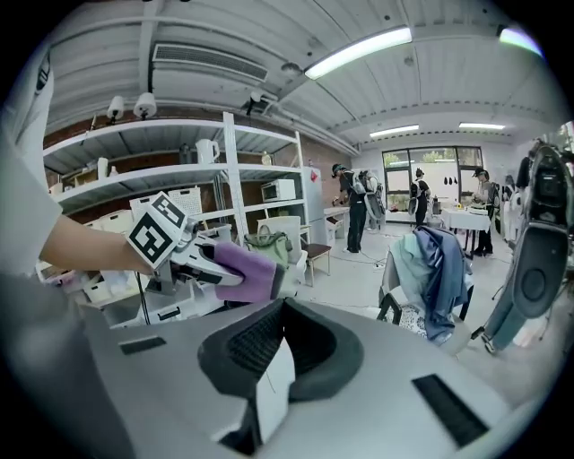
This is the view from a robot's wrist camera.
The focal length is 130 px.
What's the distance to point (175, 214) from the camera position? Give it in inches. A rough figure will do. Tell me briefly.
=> From where the picture was taken, point (175, 214) is about 7 in away.
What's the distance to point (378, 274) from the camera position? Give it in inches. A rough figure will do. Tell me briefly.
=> From where the picture was taken, point (378, 274) is about 62 in away.
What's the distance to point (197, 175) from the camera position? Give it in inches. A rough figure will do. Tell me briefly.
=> From where the picture was taken, point (197, 175) is about 44 in away.
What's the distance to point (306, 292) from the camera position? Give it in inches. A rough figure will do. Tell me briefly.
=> From where the picture was taken, point (306, 292) is about 59 in away.
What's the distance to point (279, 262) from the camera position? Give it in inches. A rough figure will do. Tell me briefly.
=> From where the picture was taken, point (279, 262) is about 46 in away.
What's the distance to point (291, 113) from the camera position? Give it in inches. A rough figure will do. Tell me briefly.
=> From where the picture was taken, point (291, 113) is about 72 in away.
